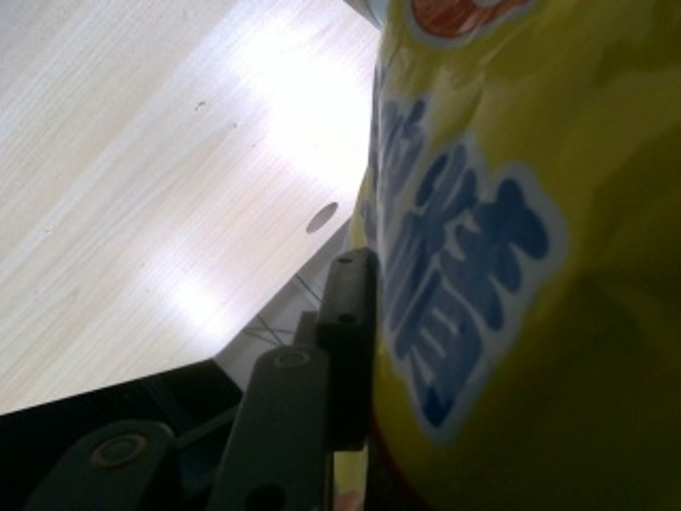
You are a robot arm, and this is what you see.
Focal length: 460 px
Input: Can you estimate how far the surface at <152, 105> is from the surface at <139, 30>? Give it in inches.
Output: It comes to 1.7 in.
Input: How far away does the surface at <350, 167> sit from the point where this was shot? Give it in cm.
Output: Approximately 48.1 cm.
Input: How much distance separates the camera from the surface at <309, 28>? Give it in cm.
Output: 26.6 cm or so.
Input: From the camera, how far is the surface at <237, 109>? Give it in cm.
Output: About 28.0 cm.
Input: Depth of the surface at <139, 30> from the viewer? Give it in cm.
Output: Approximately 19.5 cm.
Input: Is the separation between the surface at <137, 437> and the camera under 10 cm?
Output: Yes
